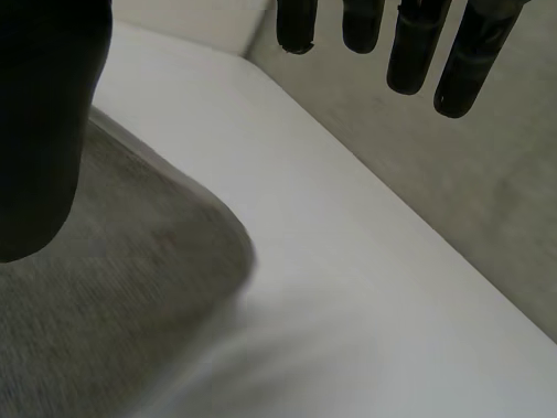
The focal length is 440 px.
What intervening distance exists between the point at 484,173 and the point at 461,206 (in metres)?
0.06

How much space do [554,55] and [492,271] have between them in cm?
29.9

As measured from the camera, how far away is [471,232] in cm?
63.4

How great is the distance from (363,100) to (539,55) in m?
0.27

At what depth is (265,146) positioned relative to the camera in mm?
610

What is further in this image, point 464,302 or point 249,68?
point 249,68

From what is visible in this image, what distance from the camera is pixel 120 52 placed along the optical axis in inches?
23.92

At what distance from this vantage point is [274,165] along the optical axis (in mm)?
573

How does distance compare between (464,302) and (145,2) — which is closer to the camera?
(464,302)

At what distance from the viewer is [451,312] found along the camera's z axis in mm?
498

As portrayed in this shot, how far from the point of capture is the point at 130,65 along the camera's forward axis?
1.938 ft

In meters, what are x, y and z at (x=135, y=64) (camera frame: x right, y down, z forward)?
(-0.201, -0.203, 0.603)

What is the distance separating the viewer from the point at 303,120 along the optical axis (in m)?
0.78

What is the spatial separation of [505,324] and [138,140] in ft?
1.59

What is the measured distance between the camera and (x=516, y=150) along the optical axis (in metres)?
0.59

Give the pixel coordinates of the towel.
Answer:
(63, 315)

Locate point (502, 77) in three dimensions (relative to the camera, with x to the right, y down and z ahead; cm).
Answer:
(31.0, -18.2, 59.5)
